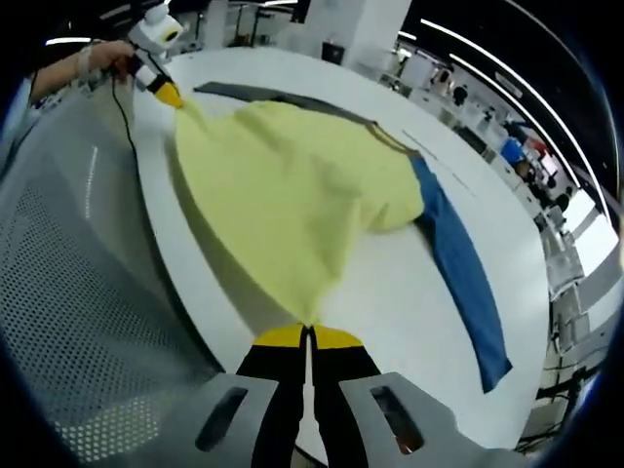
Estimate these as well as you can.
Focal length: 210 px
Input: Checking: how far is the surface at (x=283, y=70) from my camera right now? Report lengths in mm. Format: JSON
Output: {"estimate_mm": 625}
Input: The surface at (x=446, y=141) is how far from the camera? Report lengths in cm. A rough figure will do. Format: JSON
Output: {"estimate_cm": 57}
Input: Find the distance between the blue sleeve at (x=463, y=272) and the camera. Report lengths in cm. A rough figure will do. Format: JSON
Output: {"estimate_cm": 22}
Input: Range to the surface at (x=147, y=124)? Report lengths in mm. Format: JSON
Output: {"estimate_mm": 268}
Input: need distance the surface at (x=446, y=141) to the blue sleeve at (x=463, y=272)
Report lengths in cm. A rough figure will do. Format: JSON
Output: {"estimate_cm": 59}
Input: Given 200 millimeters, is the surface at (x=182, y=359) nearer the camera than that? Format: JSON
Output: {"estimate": true}
